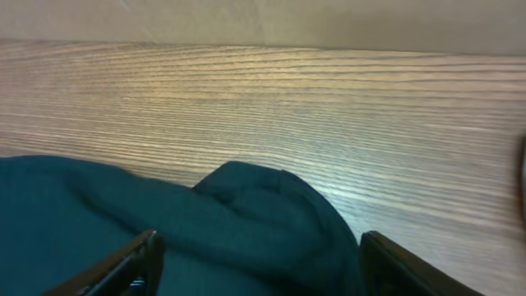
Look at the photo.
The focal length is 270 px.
The distance from the fingertips to the dark fabric at (260,241) is 12.3cm.
